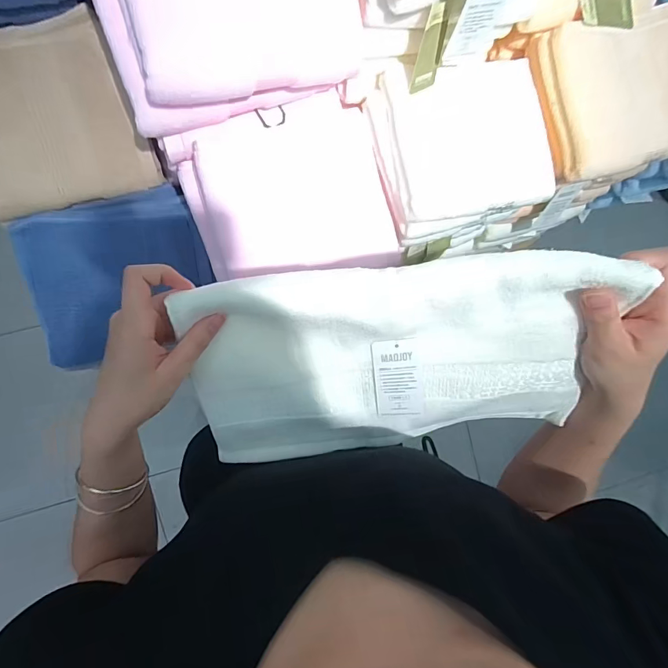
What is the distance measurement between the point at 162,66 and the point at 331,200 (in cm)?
20.2

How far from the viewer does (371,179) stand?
0.477 metres

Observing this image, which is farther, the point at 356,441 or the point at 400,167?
the point at 400,167

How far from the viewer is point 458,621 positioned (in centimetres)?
20.7

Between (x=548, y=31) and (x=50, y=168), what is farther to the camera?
(x=548, y=31)

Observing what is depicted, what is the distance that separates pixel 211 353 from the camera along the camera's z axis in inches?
12.78

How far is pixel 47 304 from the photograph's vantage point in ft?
1.426

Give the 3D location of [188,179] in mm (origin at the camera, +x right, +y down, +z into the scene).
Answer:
(-156, -164, 430)

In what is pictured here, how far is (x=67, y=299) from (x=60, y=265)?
3.9cm

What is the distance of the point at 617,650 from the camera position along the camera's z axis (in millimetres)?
199

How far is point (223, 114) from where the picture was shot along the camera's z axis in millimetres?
397

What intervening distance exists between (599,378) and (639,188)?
1.563 ft

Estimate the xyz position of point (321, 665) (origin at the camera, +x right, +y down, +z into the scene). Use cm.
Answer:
(-0.7, 16.2, 19.3)

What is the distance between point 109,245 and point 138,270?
0.772 ft

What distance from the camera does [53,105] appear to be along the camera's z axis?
0.420m

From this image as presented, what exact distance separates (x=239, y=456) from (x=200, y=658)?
167 millimetres

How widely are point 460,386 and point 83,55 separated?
0.501 metres

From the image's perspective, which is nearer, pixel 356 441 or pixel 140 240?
pixel 356 441

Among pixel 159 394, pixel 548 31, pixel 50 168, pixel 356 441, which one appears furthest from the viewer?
pixel 548 31

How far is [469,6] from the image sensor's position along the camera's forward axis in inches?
14.84

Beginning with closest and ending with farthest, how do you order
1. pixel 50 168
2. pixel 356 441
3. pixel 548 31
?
pixel 356 441 → pixel 50 168 → pixel 548 31

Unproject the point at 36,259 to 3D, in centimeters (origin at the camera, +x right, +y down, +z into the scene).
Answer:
(-33.0, -8.2, 42.9)

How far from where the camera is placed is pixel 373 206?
1.581ft
